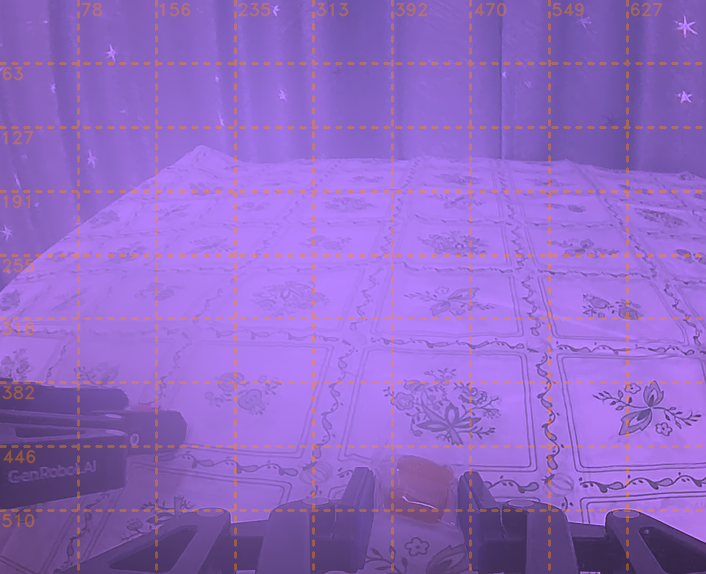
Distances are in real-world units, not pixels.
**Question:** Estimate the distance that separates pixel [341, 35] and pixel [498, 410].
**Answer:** 60.0 cm

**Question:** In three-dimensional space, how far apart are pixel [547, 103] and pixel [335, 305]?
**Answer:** 46.6 cm

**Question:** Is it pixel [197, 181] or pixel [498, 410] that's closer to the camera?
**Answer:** Pixel [498, 410]

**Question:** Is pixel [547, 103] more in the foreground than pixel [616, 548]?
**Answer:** No

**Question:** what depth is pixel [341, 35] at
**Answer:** 62.7 cm

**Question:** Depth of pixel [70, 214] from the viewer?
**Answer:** 77.0 cm

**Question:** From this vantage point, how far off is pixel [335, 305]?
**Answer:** 29.7 cm

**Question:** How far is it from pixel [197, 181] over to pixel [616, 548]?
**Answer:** 60.7 cm

